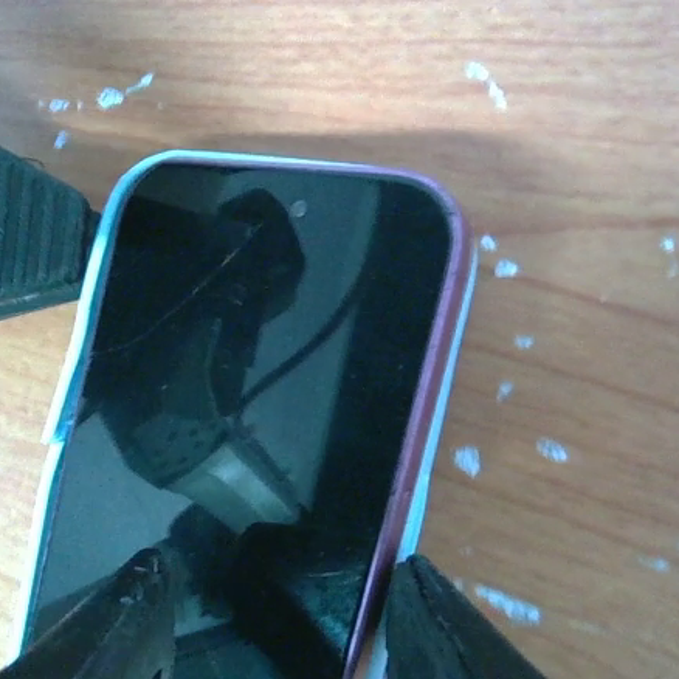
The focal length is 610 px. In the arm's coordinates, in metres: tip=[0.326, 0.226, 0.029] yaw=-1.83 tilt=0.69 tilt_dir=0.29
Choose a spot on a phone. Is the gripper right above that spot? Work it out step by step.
Phone: at (253, 388)
Where the gripper would land: (302, 565)
Offset right in the picture ~ -0.008 m
Offset up in the picture ~ 0.030 m
Picture right, in the arm's axes = (cos(yaw), sin(yaw)) = (cos(-1.83), sin(-1.83)) = (-0.256, -0.967)
Picture up, in the arm's axes = (-sin(yaw), cos(yaw)) = (0.967, -0.256)
Move = offset right * picture right + offset up * picture up = -0.008 * (-0.256, -0.967) + 0.030 * (0.967, -0.256) = (0.031, 0.000) m
Target = tip + move = (0.326, 0.226) + (0.031, 0.000) = (0.357, 0.226) m
Length of the move = sqrt(0.031**2 + 0.000**2) = 0.031 m
Lined up (within 0.02 m)? 0.031 >= 0.02, so no
